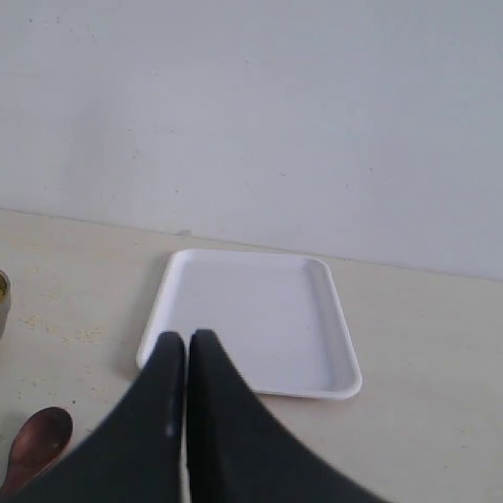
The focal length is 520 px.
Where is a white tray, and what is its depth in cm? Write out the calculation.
Location: (270, 304)
Endpoints: (151, 312), (347, 330)
Apparent span = √((347 - 151)² + (330 - 312)²) = 197 px
Real span ≈ 19.7 cm
Distance = focal length · real span / apparent span = 520 · 19.7 / 197 = 52.0 cm
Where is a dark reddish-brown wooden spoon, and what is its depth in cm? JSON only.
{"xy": [42, 439], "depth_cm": 37.6}
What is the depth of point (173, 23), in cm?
61.9
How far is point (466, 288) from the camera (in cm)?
61.6
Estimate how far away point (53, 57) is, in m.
0.678
